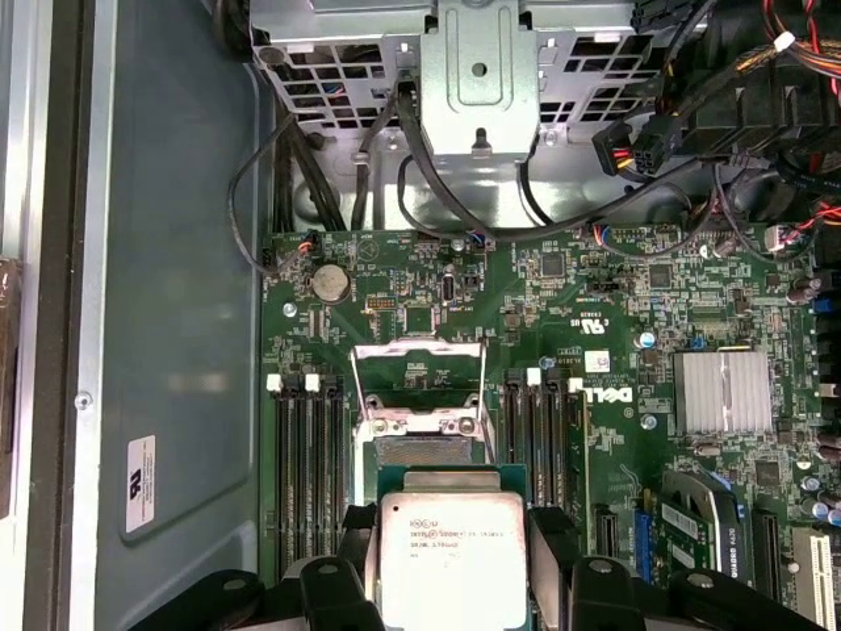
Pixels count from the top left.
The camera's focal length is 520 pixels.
Determine the physical width of the finned heatsink.
=> About 4.6 centimeters across.
I want to know how far the finned heatsink is from the camera.
=> About 26.7 centimeters from the camera.
Given the metal drive cage and the raised cpu cover, return the one closer to the camera.
=> The metal drive cage sits closer.
